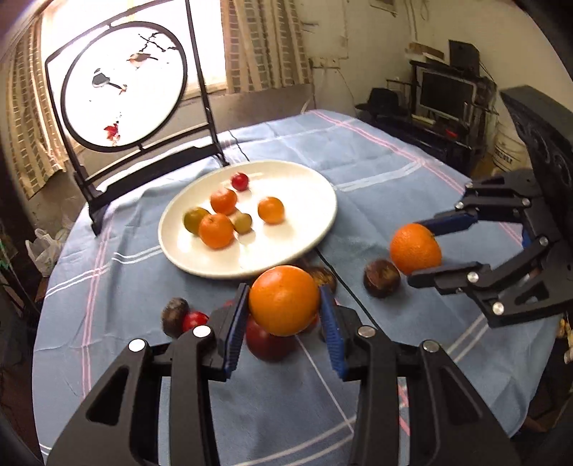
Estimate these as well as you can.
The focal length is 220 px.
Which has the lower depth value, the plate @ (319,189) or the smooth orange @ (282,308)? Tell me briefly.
The smooth orange is closer to the camera.
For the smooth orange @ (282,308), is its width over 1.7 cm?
yes
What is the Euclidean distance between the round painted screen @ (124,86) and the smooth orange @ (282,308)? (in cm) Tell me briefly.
Around 50.4 cm.
